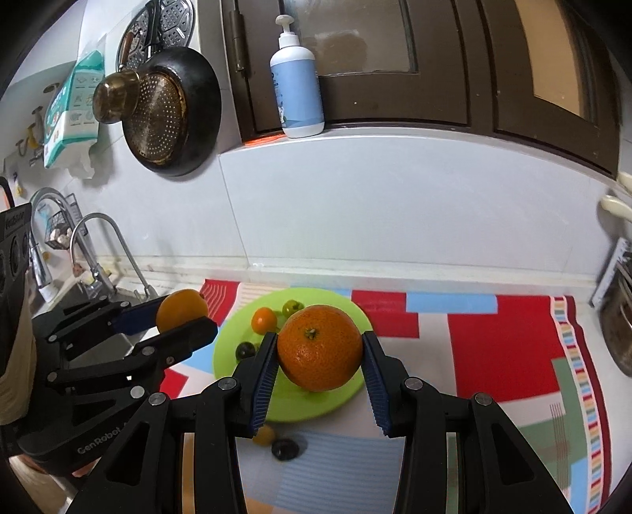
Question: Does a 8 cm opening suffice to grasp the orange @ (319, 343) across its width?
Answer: Yes

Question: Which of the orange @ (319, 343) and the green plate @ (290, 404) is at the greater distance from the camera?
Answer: green plate

